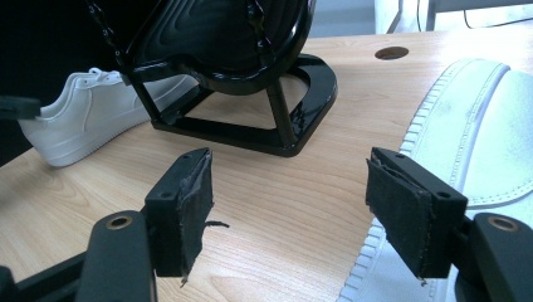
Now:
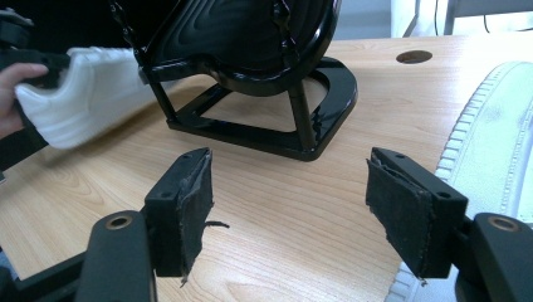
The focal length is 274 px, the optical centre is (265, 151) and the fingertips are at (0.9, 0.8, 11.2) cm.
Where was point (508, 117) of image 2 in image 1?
[458, 111]
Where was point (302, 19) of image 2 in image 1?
[278, 19]
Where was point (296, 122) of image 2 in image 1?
[275, 119]
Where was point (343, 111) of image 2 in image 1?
[323, 107]
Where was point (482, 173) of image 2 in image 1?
[433, 162]
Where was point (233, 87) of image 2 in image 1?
[213, 87]
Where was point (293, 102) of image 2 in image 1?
[272, 100]
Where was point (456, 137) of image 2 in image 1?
[413, 130]
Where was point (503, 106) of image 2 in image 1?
[454, 100]
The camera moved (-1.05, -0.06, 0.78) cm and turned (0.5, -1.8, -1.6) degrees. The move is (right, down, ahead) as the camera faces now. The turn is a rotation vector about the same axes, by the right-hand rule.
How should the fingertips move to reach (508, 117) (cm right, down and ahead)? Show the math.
In image 1: (458, 111)
Lens distortion: small
With the camera's turn undone = (458, 111) rotated by (-0.5, 1.8, 1.6) degrees = (472, 118)
Disparity in x = 472 − 508 = -36 px
Pixels from centre = 472 − 265 = 207 px
Depth = (focal length × move right − pixels from centre × move ahead) / disparity = (274 × (-1.05) − 207 × 0.78) / (-36) = (-287.7 − 161.46) / (-36) = -449.16 / (-36) = 12.5 cm
Right of the camera = (x − centre x) × depth / focal length = (508 − 265) × 12.5 / 274 = 11.1 cm
Down from the camera = (y − centre y) × depth / focal length = (117 − 151) × 12.5 / 274 = -1.6 cm
Offset = (right, down, depth) − fingertips = (11.1, -1.6, 12.5) − (0.9, 0.8, 11.2) = (10.2, -2.4, 1.3) cm
Between the fingers? no
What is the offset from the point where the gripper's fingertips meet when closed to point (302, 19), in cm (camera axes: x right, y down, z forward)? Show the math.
In image 1: (278, 19)
Lens distortion: small
With the camera's turn undone = (278, 19) rotated by (-0.5, 1.8, 1.6) degrees = (290, 22)
Disparity in x = 290 − 302 = -12 px
Pixels from centre = 290 − 265 = 25 px
Depth = (focal length × move right − pixels from centre × move ahead) / disparity = (274 × (-1.05) − 25 × 0.78) / (-12) = (-287.7 − 19.5) / (-12) = -307.2 / (-12) = 25.6 cm
Right of the camera = (x − centre x) × depth / focal length = (302 − 265) × 25.6 / 274 = 3.5 cm
Down from the camera = (y − centre y) × depth / focal length = (19 − 151) × 25.6 / 274 = -12.3 cm
Offset = (right, down, depth) − fingertips = (3.5, -12.3, 25.6) − (0.9, 0.8, 11.2) = (2.6, -13.1, 14.4) cm
Between the fingers? no
